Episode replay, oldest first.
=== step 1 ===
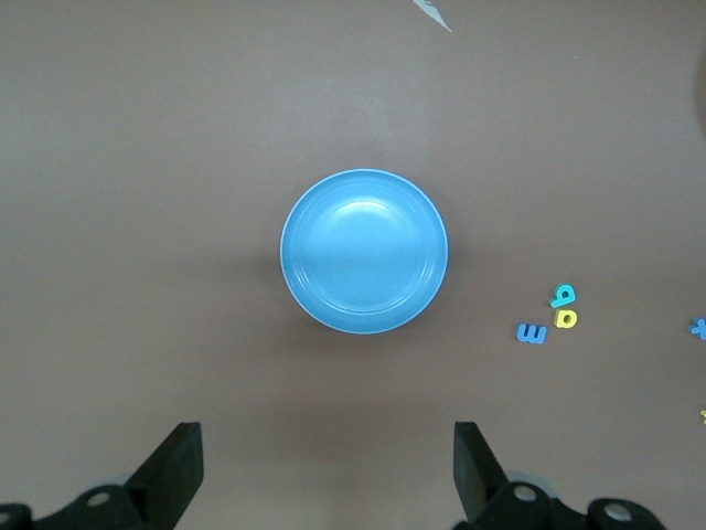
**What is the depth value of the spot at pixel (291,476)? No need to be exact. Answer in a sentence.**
The image puts the spot at pixel (291,476) at a depth of 593 millimeters.

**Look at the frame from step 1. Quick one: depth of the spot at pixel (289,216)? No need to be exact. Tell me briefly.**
The depth of the spot at pixel (289,216) is 489 millimeters.

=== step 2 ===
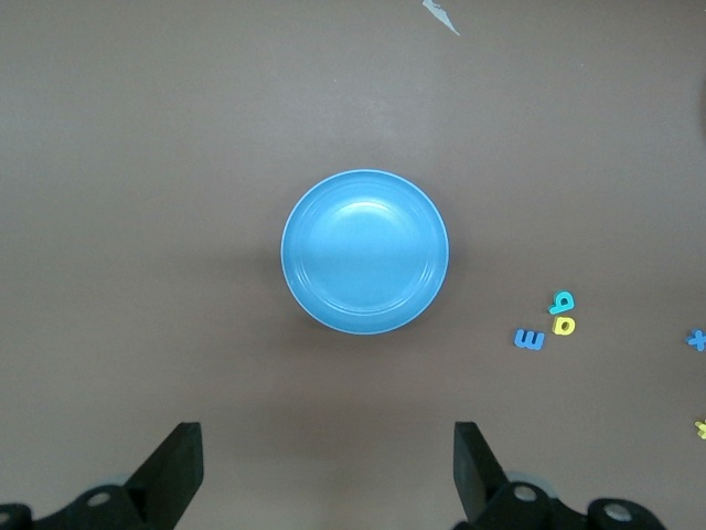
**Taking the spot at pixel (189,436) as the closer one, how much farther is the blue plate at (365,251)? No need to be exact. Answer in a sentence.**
In this image, the blue plate at (365,251) is behind the spot at pixel (189,436) by roughly 383 millimeters.

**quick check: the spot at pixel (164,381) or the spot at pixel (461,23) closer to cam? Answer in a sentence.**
In this photo, of the spot at pixel (164,381) and the spot at pixel (461,23), the one closer to the camera is the spot at pixel (461,23).

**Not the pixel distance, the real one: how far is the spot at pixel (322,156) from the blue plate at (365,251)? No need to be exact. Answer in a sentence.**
The Euclidean distance from the spot at pixel (322,156) to the blue plate at (365,251) measures 124 millimeters.

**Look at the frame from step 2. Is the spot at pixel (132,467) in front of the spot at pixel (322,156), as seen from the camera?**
Nope.

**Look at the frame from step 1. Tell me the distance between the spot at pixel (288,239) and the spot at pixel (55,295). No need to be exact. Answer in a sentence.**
The direct distance between the spot at pixel (288,239) and the spot at pixel (55,295) works out to 311 millimeters.

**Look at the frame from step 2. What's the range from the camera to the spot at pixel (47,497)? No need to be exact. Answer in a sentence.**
The spot at pixel (47,497) appears at a camera distance of 599 millimeters.

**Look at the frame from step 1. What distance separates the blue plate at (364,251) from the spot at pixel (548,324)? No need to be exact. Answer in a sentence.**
From the blue plate at (364,251) to the spot at pixel (548,324) it is 257 millimeters.

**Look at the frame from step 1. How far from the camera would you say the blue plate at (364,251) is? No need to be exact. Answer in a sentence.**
Relative to the camera, the blue plate at (364,251) sits at a depth of 522 millimeters.

